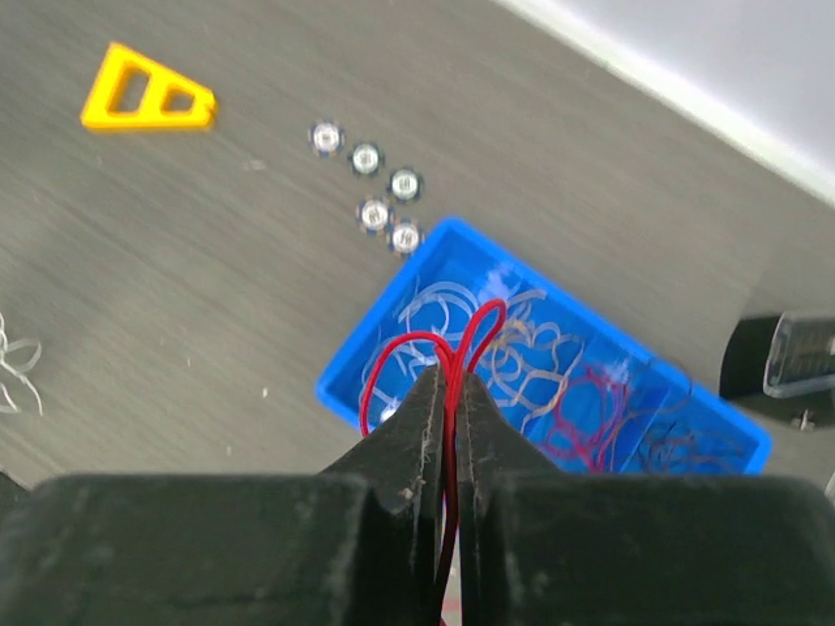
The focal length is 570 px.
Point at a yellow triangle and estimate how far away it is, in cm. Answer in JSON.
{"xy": [103, 120], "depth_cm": 58.1}
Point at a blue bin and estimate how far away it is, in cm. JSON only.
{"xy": [615, 414], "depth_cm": 53.8}
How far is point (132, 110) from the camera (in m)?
0.602
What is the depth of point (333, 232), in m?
0.586
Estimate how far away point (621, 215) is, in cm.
61.1
